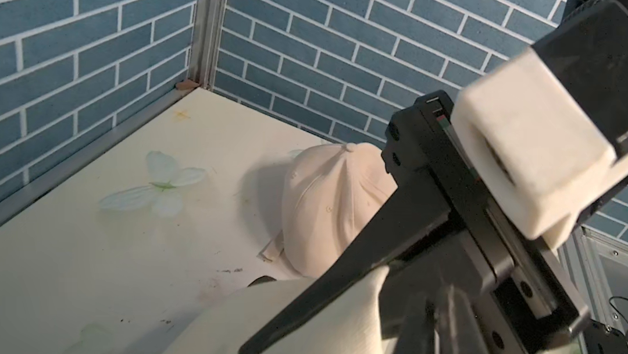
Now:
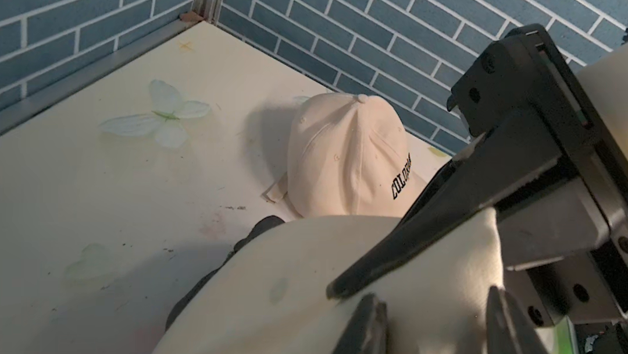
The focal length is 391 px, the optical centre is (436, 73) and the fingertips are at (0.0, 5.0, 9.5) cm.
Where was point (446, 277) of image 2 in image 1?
[336, 334]
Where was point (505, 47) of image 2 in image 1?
[406, 116]
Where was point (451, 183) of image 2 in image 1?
[355, 244]
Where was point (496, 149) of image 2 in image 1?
[394, 211]
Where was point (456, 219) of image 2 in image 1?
[351, 279]
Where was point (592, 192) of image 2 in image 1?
[479, 243]
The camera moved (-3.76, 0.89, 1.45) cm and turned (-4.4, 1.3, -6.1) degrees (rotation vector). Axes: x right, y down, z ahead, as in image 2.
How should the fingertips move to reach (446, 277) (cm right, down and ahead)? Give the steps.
Same point in image 1: (336, 334)
Lens distortion: small
Without the rotation = (336, 334) rotated by (4.4, -1.3, 6.1) degrees = (307, 282)
Shift in x = 307 - 446 = -139 px
Pixels from centre = 307 - 436 = -129 px
Depth = (focal length * move right - pixels from centre * move ahead) / shift = (391 * (-3.76) - (-129) * 1.45) / (-139) = (-1470.16 - (-187.05)) / (-139) = -1283.11 / (-139) = 9.2 cm
Right of the camera: about 0.2 cm
Down from the camera: about 4.5 cm
From the fingertips = (right, down, depth) - fingertips = (0.2, 4.5, 9.2) - (0.0, 5.0, 9.5) = (0.2, -0.5, -0.3) cm
If I closed now, would that point be between the fingertips? yes
